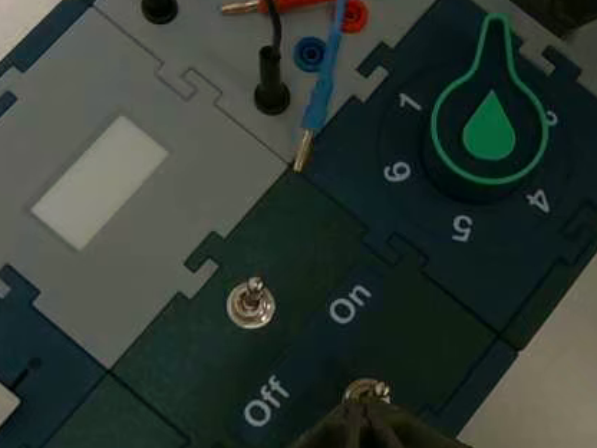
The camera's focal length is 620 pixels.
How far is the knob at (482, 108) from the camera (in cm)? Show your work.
Actual span ~ 4.1 cm
Edges: (445, 86), (544, 147)
Span in the image = sqrt((544 - 445)**2 + (147 - 86)**2) = 116 px
Depth = focal length * actual span / span in the image = 620 * 4.1 / 116 = 21.9 cm
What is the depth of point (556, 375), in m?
0.31
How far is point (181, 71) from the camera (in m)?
0.24
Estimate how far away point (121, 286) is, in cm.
22.6
